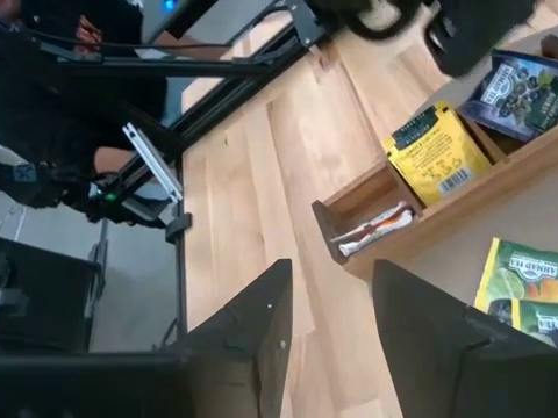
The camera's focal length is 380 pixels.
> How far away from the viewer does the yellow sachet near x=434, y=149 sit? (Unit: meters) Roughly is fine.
The yellow sachet near x=434, y=149 sits about 0.32m away.
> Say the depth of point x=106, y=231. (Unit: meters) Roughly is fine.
Close to 2.74m.
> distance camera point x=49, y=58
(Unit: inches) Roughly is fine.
21in or so.
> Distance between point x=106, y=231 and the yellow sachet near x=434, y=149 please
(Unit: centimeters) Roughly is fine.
approx 278cm
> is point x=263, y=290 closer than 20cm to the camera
Yep.
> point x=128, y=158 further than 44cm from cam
Yep.
